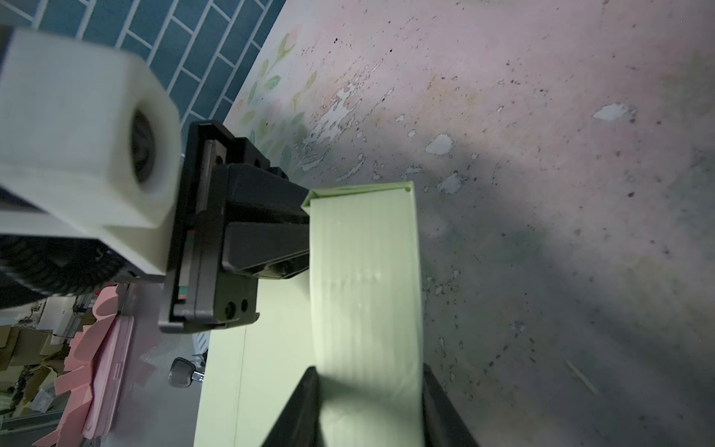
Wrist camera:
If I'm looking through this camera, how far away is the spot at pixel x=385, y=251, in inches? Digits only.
3.5
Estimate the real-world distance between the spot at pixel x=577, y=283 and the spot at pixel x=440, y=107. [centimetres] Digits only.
15.7
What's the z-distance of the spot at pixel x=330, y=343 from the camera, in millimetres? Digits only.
83
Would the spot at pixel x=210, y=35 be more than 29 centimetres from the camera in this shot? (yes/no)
yes
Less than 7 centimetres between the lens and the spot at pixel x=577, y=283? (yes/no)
no
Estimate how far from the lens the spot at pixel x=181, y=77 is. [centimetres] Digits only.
50.6
